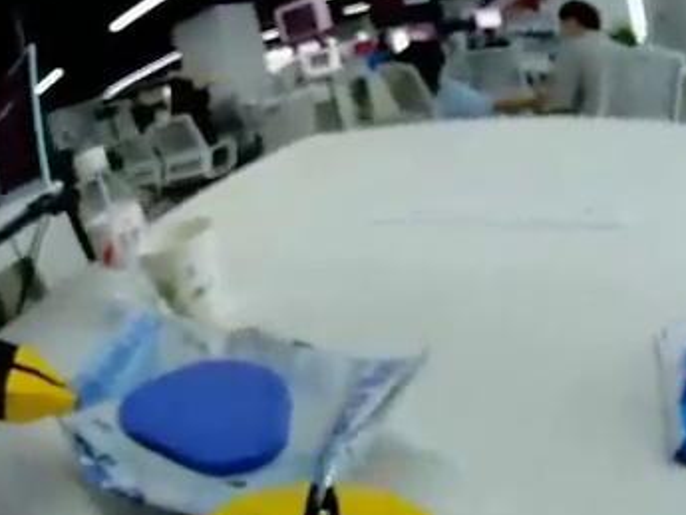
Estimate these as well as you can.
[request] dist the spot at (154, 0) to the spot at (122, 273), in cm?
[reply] approximately 537.7 centimeters
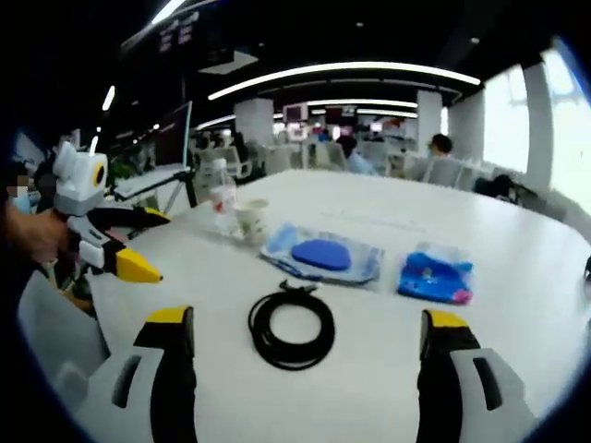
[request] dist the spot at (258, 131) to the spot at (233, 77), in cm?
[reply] approximately 189.5 centimeters
